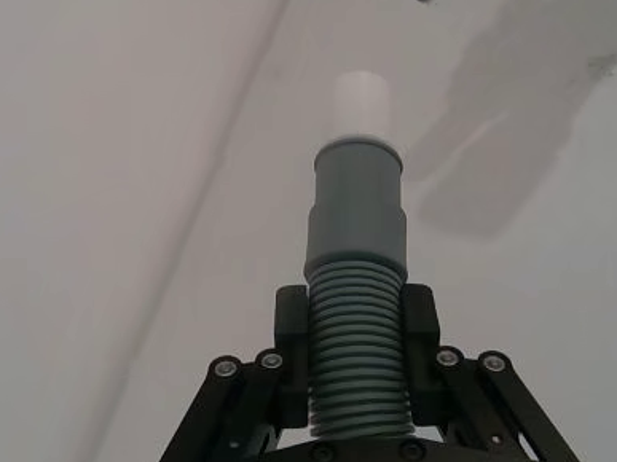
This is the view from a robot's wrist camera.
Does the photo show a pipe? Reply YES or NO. YES
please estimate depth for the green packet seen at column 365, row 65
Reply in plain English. This image doesn't seem to have a green packet in it.
